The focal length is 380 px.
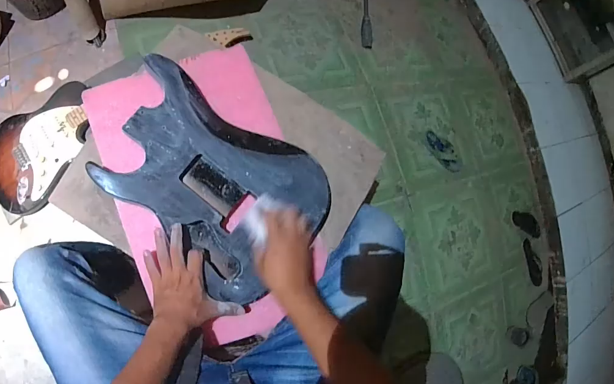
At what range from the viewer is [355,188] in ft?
2.429

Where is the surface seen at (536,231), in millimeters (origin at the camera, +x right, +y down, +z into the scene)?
(1046, 125, 1435)

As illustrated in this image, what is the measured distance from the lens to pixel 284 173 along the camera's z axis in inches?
25.46

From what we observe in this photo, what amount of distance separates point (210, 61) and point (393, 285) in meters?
0.531

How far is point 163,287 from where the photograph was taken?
1.748 feet

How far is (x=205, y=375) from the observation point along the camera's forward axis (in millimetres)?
484

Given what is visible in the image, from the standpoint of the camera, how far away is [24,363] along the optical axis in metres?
0.774

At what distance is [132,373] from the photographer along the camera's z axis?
0.387 m

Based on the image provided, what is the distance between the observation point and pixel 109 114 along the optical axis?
606 mm

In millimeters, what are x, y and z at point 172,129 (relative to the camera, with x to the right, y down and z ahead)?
(-222, -110, 601)

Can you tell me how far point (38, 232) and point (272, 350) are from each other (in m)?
0.813

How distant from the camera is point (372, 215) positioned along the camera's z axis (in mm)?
702

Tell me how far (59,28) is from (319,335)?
1.231 metres

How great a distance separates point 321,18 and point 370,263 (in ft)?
3.297

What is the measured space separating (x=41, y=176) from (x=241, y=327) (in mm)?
702

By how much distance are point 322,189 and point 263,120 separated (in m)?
0.170

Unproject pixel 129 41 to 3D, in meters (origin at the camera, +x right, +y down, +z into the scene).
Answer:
(-0.537, -0.514, 1.060)

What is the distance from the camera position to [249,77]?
0.714 m

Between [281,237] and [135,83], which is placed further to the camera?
[135,83]
